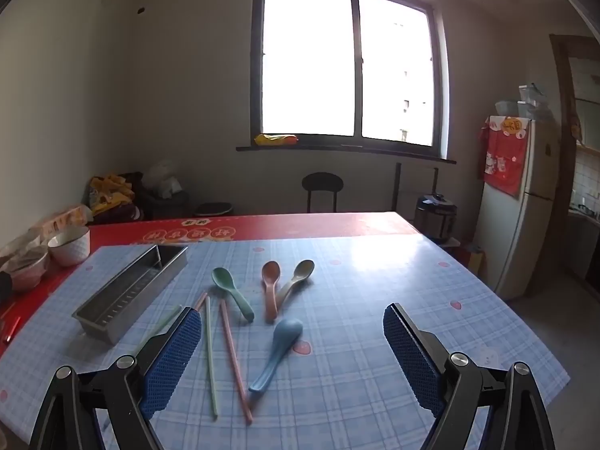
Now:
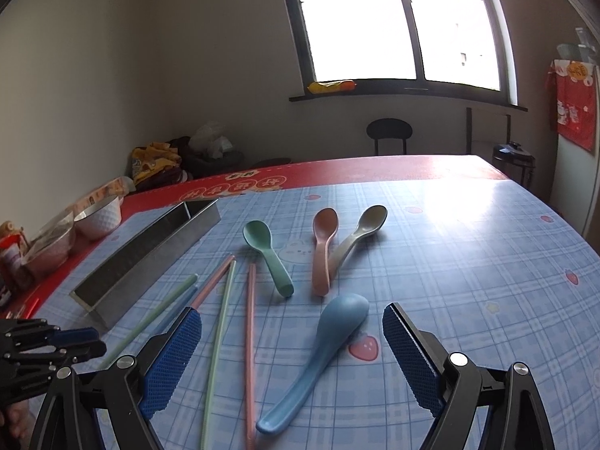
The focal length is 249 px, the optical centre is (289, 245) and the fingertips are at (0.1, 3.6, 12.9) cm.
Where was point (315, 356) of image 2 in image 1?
[274, 352]
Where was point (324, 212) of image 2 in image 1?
[270, 264]
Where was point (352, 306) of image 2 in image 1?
[293, 325]
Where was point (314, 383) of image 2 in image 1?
[276, 367]
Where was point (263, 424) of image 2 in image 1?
[252, 387]
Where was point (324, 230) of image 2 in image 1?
[270, 277]
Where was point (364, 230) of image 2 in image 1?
[297, 277]
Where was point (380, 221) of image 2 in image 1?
[309, 272]
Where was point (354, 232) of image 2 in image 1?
[291, 278]
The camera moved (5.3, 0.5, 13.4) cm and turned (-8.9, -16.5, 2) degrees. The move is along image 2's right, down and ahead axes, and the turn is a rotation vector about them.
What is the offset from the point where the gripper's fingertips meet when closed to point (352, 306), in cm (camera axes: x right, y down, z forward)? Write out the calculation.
In image 1: (293, 325)
Lens distortion: too large to triangulate
Depth ≈ 19.8 cm
Right of the camera ≈ 5.2 cm
Down from the camera ≈ 5.1 cm
From the fingertips = (right, down, depth) - fingertips = (5.2, 5.1, 19.8) - (0.1, 3.6, 12.9) = (5.1, 1.5, 6.9) cm
Between the fingers? no
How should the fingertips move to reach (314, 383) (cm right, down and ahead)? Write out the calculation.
In image 1: (276, 367)
Lens distortion: significant, but it mostly cancels in the depth
With the camera's turn undone = (276, 367) rotated by (8.9, 16.5, -2) degrees = (351, 324)
Shift in y = 324 - 383 = -59 px
Pixels from centre = 324 - 245 = 79 px
Depth = (focal length · move down - pixels from centre · move ahead) / shift = (249 · 0.5 - 79 · 13.4) / (-59) = (124.5 - 1058.6) / (-59) = -934.1 / (-59) = 15.8 cm
Right of the camera ≈ 1.8 cm
Down from the camera ≈ 9.9 cm
From the fingertips = (right, down, depth) - fingertips = (1.8, 9.9, 15.8) - (0.1, 3.6, 12.9) = (1.7, 6.3, 2.9) cm
Between the fingers? no
